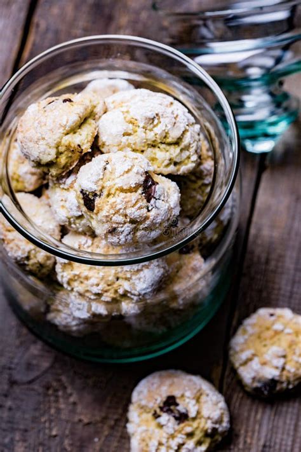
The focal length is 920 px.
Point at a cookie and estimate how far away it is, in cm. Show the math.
Pixel: (108, 276)
Edges: (57, 261), (157, 288)
Span in the image = √((157 − 57)² + (288 − 261)²) = 104 px
True span ≈ 4.1 cm
Depth = focal length × true span / span in the image = 920 × 4.1 / 104 = 36.3 cm
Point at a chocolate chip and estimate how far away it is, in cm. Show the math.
Pixel: (173, 409)
Edges: (164, 400), (185, 420)
Span in the image = √((185 − 164)² + (420 − 400)²) = 29 px
True span ≈ 1.3 cm
Depth = focal length × true span / span in the image = 920 × 1.3 / 29 = 41.2 cm
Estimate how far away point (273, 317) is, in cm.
43.1
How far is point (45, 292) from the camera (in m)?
0.39
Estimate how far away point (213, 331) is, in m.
0.44
